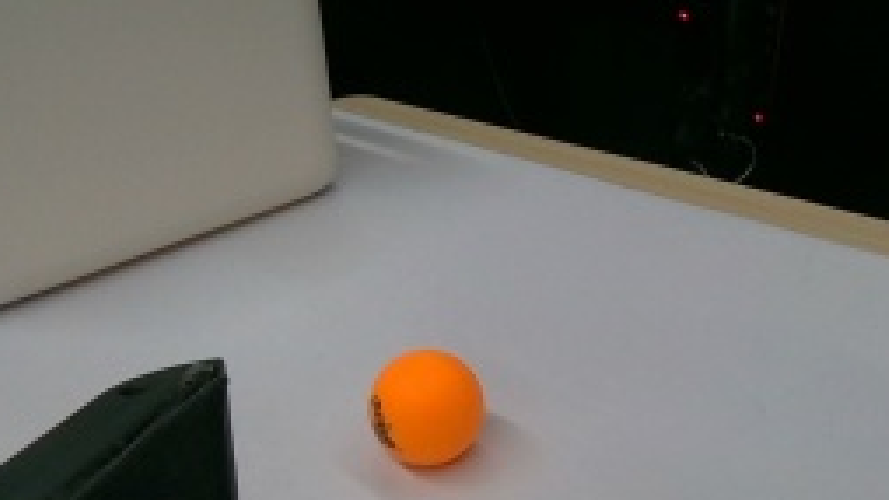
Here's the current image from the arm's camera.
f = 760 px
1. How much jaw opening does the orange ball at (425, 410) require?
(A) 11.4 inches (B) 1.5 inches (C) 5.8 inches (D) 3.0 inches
(B) 1.5 inches
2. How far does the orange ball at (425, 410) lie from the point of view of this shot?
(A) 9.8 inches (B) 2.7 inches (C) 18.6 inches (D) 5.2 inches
(A) 9.8 inches
